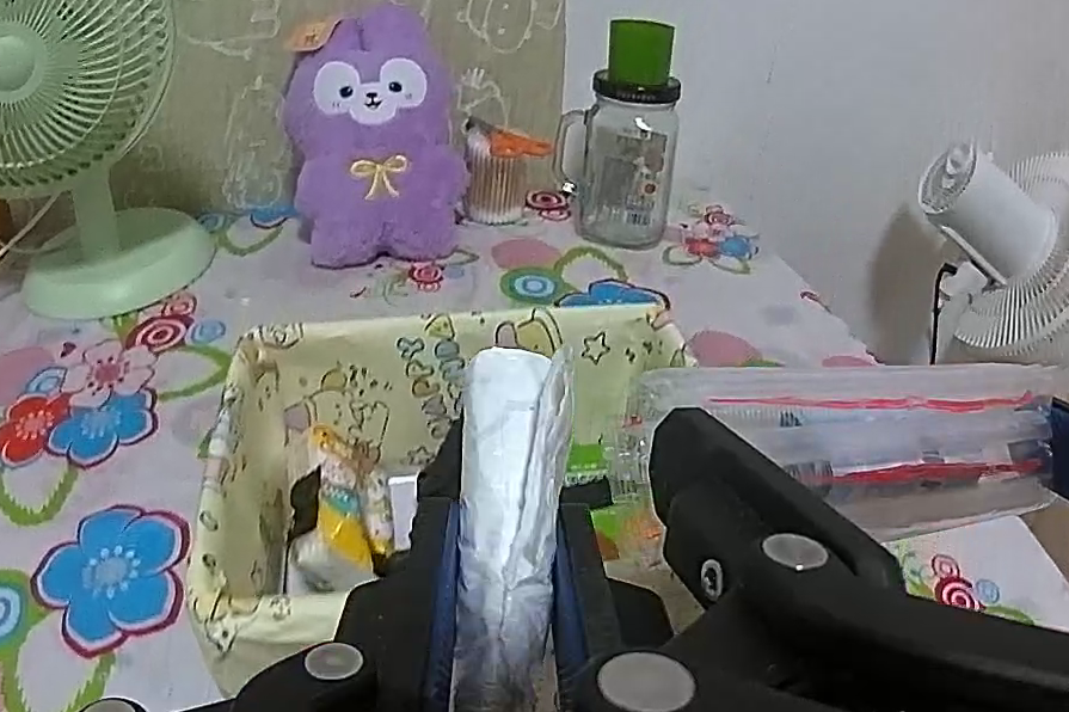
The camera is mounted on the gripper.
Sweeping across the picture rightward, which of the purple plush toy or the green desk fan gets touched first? The green desk fan.
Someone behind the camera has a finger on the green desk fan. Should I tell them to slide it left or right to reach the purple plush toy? Right.
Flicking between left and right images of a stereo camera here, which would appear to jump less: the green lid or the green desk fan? The green lid.
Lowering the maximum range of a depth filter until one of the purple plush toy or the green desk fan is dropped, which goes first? The purple plush toy.
